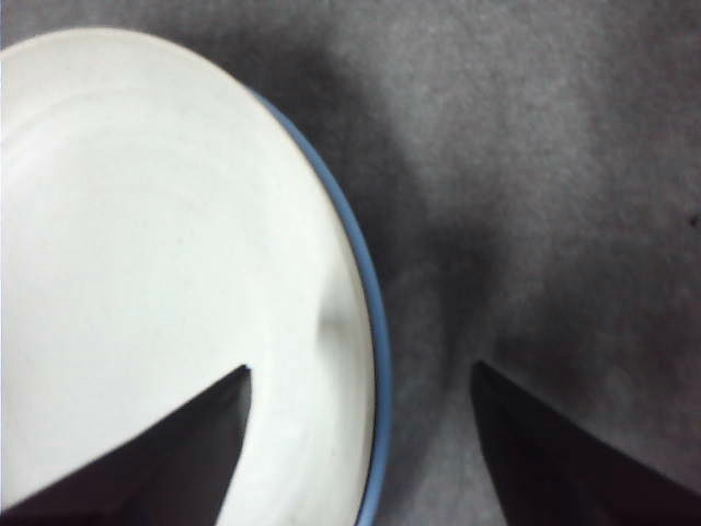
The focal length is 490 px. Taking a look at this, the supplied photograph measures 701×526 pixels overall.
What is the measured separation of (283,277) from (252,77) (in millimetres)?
73

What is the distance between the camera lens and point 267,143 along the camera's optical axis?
0.134 m

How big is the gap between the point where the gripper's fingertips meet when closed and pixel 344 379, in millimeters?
11

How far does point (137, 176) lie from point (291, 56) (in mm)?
68

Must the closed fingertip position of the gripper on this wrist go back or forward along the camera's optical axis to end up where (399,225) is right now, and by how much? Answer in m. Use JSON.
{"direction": "forward", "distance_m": 0.023}

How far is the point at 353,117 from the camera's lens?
0.154 m

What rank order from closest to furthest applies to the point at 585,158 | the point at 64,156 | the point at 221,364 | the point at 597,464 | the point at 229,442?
the point at 597,464, the point at 229,442, the point at 585,158, the point at 221,364, the point at 64,156

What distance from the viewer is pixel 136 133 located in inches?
6.61

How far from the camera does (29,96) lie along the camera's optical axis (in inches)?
6.72

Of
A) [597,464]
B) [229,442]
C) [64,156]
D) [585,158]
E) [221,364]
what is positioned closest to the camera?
[597,464]

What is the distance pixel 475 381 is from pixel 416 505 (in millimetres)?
46

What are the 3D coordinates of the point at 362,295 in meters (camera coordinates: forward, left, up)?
(0.118, -0.001, -0.008)

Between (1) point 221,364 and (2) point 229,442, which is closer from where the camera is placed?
(2) point 229,442

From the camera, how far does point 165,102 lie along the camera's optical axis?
0.513 ft

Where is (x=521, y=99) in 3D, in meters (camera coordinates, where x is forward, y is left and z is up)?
(0.135, -0.044, 0.044)

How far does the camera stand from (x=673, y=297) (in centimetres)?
11.8

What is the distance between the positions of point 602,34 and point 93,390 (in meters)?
0.196

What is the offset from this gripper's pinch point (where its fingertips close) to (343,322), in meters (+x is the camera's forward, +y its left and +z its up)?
(0.010, 0.005, 0.013)

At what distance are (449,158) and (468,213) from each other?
17 millimetres

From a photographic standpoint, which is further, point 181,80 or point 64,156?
point 64,156

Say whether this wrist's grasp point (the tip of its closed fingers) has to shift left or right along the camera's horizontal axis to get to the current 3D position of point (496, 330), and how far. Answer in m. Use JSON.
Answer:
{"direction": "right", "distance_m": 0.036}

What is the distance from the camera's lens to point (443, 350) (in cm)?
13.8

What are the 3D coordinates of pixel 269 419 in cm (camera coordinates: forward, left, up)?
(14.9, 2.7, -4.7)

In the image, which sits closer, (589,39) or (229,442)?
(229,442)

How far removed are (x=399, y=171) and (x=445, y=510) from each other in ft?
0.315

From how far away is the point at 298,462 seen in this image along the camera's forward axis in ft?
0.471

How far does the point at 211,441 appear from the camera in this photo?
0.098 metres
